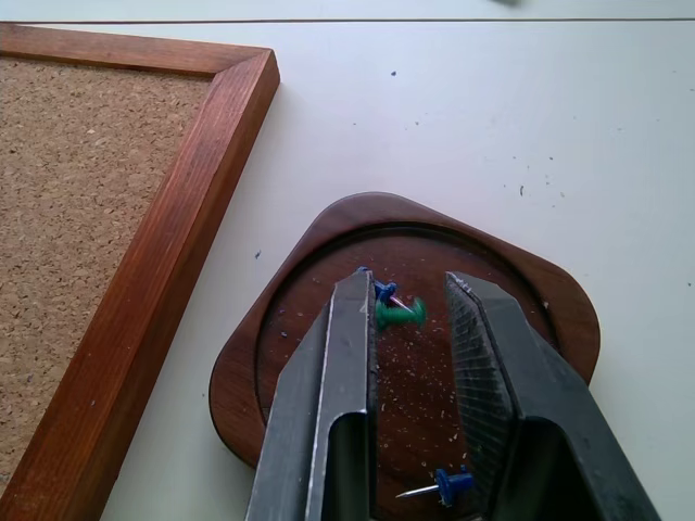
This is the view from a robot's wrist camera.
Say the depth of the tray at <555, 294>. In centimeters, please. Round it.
About 12 cm.

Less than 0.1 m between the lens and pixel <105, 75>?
No.

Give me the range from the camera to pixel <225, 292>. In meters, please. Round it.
About 0.15 m.

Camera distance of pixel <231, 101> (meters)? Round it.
About 0.16 m.

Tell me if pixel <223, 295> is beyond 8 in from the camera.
No.

